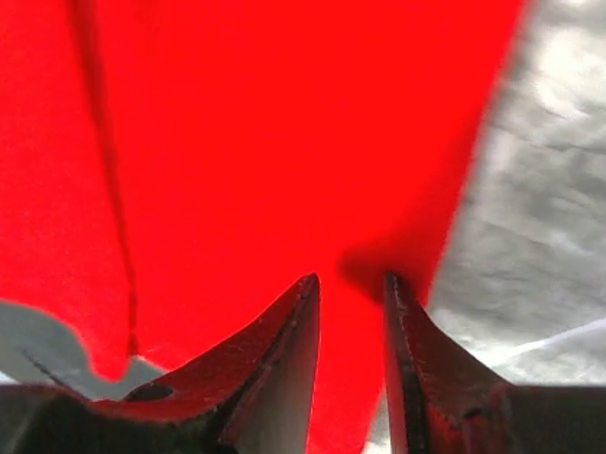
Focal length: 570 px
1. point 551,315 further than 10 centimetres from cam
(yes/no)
yes
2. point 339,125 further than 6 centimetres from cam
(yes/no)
yes
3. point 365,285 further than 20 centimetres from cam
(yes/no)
no
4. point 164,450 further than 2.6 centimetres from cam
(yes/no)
yes
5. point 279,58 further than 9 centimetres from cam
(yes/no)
yes
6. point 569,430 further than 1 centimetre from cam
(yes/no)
yes
